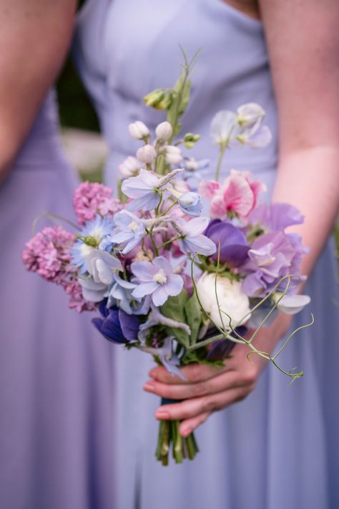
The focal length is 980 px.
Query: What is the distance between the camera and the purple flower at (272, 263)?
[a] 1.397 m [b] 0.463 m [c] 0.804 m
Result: [c]
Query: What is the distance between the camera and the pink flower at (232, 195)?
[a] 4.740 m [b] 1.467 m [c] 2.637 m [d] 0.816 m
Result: [d]
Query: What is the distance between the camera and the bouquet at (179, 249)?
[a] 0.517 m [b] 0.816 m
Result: [b]
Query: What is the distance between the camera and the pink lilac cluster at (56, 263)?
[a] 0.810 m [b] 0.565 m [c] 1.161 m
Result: [a]
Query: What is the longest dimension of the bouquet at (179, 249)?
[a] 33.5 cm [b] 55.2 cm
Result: [a]
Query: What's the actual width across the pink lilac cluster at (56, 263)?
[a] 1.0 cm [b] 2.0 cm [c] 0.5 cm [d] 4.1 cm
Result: [d]
